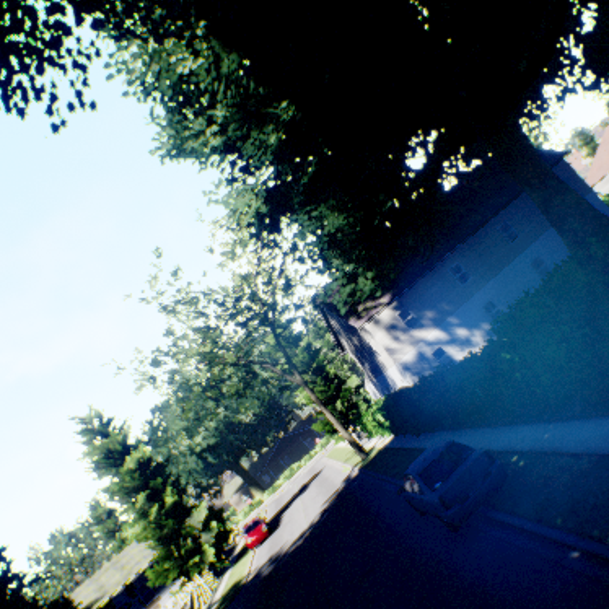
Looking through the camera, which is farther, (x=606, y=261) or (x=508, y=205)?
(x=508, y=205)

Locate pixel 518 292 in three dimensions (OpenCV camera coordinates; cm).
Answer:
(1517, -84, 3550)

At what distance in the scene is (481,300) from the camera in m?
35.2

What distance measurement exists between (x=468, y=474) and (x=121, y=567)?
40595mm

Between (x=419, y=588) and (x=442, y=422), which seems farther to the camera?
(x=442, y=422)

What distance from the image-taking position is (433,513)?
41.1ft

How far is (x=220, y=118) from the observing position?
27.0 metres

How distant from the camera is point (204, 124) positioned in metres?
29.9

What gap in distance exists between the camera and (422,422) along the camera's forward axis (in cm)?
2486

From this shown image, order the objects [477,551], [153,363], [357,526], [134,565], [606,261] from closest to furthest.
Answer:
1. [477,551]
2. [357,526]
3. [606,261]
4. [153,363]
5. [134,565]

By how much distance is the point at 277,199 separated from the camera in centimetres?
3200

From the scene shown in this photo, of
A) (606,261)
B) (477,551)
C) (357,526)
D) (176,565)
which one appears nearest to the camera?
(477,551)

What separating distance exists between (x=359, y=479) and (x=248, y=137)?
1945 centimetres

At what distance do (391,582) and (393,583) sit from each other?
18cm

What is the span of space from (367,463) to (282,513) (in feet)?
52.5

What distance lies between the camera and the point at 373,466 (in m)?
28.6

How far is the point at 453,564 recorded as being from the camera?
10597 mm

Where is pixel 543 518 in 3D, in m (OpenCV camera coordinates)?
(4.48, 4.01, 9.09)

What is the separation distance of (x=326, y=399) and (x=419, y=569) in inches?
1561

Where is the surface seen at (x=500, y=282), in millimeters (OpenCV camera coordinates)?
(13902, -1520, 35647)

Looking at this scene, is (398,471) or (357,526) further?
(398,471)

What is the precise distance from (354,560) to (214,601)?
1815 cm

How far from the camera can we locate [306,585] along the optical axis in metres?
18.0
